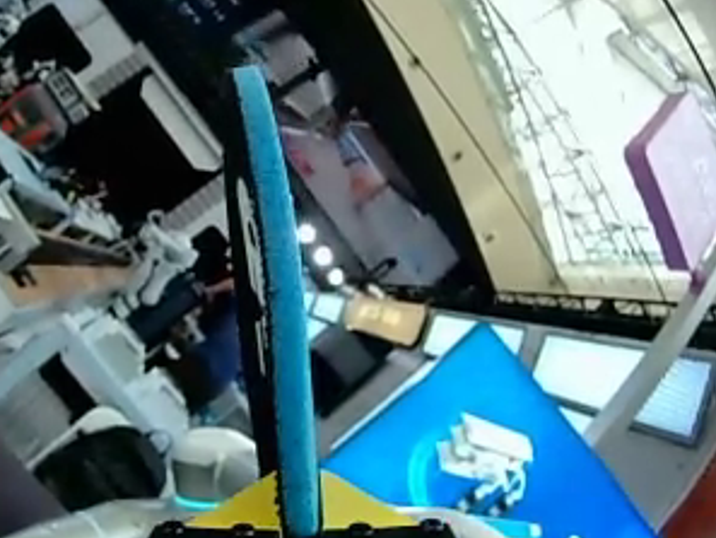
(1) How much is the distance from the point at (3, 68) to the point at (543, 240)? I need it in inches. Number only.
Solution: 300.0
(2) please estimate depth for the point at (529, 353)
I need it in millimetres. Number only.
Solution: 3839
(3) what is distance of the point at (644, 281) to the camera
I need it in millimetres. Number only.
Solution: 4674
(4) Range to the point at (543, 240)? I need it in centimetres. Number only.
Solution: 638.0
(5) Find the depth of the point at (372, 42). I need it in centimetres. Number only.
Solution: 634.5
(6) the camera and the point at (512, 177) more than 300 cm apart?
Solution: yes
